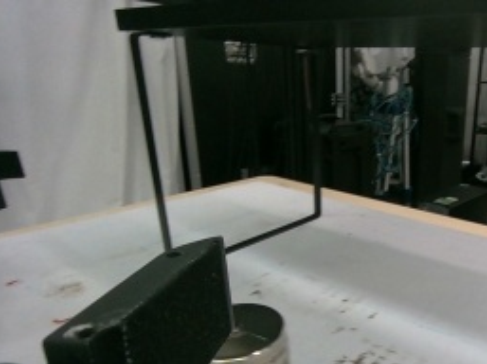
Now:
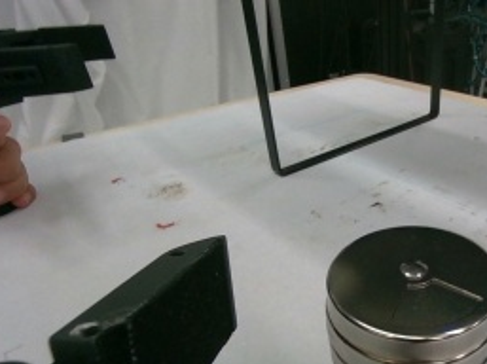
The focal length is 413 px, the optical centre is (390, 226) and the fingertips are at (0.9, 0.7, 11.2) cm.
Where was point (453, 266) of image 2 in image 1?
[256, 323]
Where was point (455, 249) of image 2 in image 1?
[259, 315]
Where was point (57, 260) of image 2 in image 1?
out of view
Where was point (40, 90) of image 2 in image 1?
out of view
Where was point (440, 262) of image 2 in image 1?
[249, 322]
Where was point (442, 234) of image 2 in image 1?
[260, 307]
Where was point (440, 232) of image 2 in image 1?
[260, 307]
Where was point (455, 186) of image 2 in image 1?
[323, 275]
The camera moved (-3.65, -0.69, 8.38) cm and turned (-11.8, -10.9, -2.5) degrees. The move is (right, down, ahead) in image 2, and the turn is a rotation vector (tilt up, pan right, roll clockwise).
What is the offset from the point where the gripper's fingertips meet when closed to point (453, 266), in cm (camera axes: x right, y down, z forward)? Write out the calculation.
Same point in image 1: (256, 323)
Lens distortion: small
Without the rotation = (256, 323) rotated by (11.8, 10.9, 2.5) degrees = (339, 230)
Disparity in x = 339 - 453 = -114 px
Pixels from centre = 339 - 390 = -51 px
Depth = (focal length × move right - pixels from centre × move ahead) / disparity = (413 × (-3.65) - (-51) × 8.38) / (-114) = (-1507.45 - (-427.38)) / (-114) = -1080.07 / (-114) = 9.5 cm
Right of the camera = (x - centre x) × depth / focal length = (453 - 390) × 9.5 / 413 = 1.4 cm
Down from the camera = (y - centre y) × depth / focal length = (266 - 226) × 9.5 / 413 = 0.9 cm
From the fingertips = (right, down, depth) - fingertips = (1.4, 0.9, 9.5) - (0.9, 0.7, 11.2) = (0.5, 0.2, -1.7) cm
Between the fingers? yes
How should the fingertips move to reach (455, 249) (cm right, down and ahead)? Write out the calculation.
Same point in image 1: (259, 315)
Lens distortion: small
Without the rotation = (259, 315) rotated by (11.8, 10.9, 2.5) degrees = (342, 223)
Disparity in x = 342 - 455 = -113 px
Pixels from centre = 342 - 390 = -48 px
Depth = (focal length × move right - pixels from centre × move ahead) / disparity = (413 × (-3.65) - (-48) × 8.38) / (-113) = (-1507.45 - (-402.24)) / (-113) = -1105.21 / (-113) = 9.8 cm
Right of the camera = (x - centre x) × depth / focal length = (455 - 390) × 9.8 / 413 = 1.5 cm
Down from the camera = (y - centre y) × depth / focal length = (249 - 226) × 9.8 / 413 = 0.5 cm
From the fingertips = (right, down, depth) - fingertips = (1.5, 0.5, 9.8) - (0.9, 0.7, 11.2) = (0.6, -0.2, -1.4) cm
Between the fingers? yes
